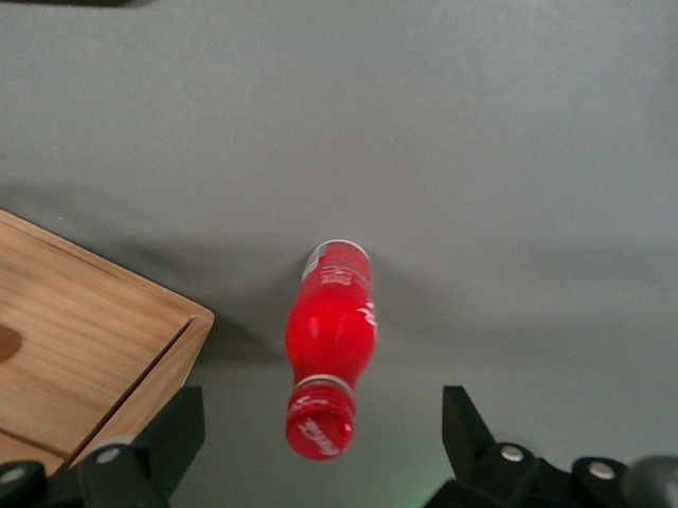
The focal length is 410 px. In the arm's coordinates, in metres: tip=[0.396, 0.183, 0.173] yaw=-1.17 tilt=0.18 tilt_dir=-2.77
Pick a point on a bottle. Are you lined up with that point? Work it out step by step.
Bottle: pixel (331, 333)
Going straight down, the gripper lands at: (325, 327)
Gap right in the picture ≈ 0.002 m
Gap up in the picture ≈ -0.002 m
Picture right, in the arm's axes = (cos(yaw), sin(yaw)) = (cos(-1.17), sin(-1.17)) = (0.390, -0.921)
Picture up, in the arm's axes = (-sin(yaw), cos(yaw)) = (0.921, 0.390)
Move = gap right × picture right + gap up × picture up = 0.002 × (0.390, -0.921) + (-0.002) × (0.921, 0.390) = (-0.001, -0.003) m
Goal = tip + move = (0.396, 0.183) + (-0.001, -0.003) = (0.395, 0.180) m
Distance to move = √((-0.001)² + (-0.003)²) = 0.003 m
Lined up (within 0.02 m)? 0.003 < 0.02, so yes
